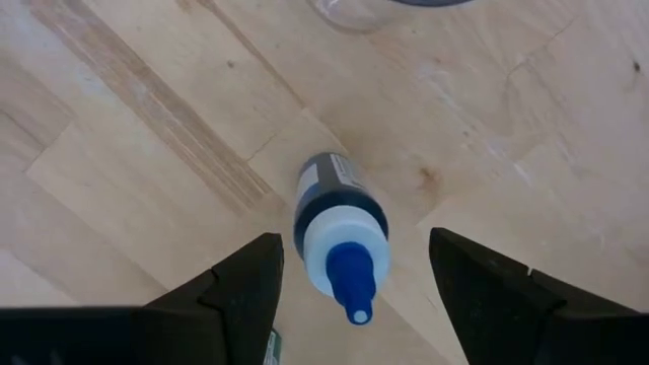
how far left or right do the fingers have to go to be in line with the bottle at (341,221)
Answer: left 0.006 meters
What is the depth value of the bottle at (341,221)?
a. 0.048 meters
b. 0.095 meters
Answer: b.
